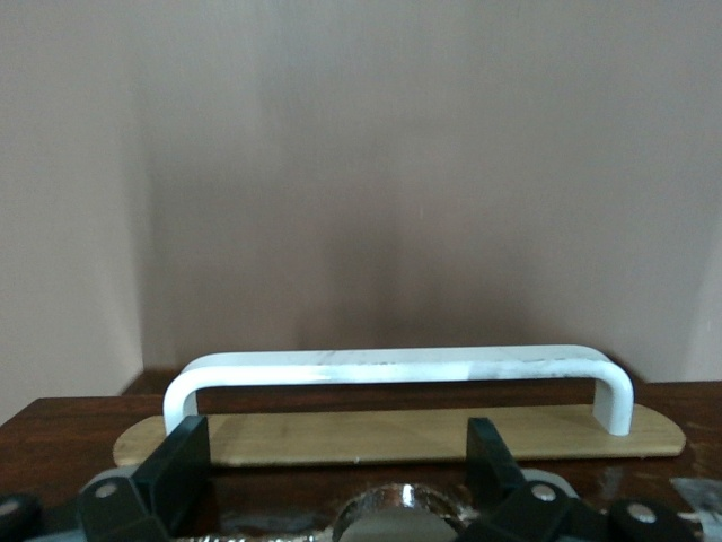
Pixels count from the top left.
how much do we translate the arm in the plane at right angles to the fingers to target the white handle at [395, 366]
(A) left 1in, then down 1in
(B) right 1in, then up 1in
(C) left 1in, then up 1in
(D) right 1in, then down 1in
B
